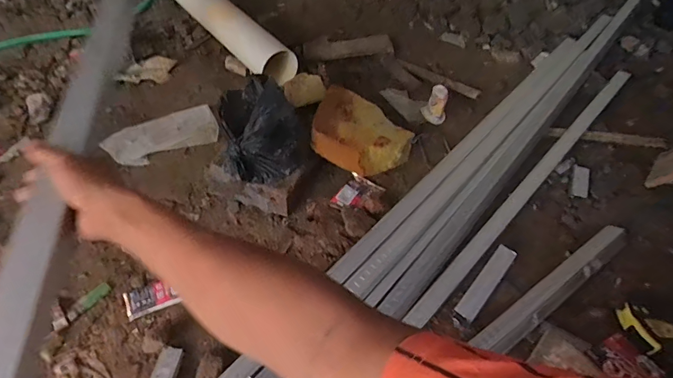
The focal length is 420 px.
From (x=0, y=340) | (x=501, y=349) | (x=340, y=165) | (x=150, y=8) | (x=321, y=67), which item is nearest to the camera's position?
(x=0, y=340)

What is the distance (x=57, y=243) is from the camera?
0.383m

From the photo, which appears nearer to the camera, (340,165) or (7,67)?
(340,165)

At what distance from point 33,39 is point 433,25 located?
1.279m

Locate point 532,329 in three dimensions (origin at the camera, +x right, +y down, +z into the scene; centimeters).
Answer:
(32.9, 23.6, 69.8)

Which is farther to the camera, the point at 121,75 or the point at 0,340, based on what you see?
the point at 121,75

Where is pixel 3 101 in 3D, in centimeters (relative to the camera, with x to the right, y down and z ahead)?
(-90.1, -23.7, 114.6)

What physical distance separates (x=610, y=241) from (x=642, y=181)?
256 millimetres

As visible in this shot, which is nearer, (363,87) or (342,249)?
(342,249)

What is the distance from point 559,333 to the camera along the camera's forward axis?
0.701m

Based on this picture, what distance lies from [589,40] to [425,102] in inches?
20.04

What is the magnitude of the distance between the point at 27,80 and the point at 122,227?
1.112 metres

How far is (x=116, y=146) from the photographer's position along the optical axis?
1.018 metres

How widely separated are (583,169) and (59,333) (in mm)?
1128

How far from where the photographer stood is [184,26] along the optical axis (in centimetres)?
137.0

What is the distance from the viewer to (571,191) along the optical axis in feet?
3.144

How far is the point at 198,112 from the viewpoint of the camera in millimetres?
1083

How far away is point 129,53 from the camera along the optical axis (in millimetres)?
1221

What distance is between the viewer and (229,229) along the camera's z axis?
35.68 inches

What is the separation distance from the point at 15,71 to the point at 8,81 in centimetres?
3.9

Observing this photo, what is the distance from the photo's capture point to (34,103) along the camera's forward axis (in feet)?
3.700

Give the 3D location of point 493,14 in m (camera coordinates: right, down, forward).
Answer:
(0.514, -0.572, 1.352)

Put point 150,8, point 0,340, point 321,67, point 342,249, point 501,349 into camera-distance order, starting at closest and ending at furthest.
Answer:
1. point 0,340
2. point 501,349
3. point 342,249
4. point 321,67
5. point 150,8
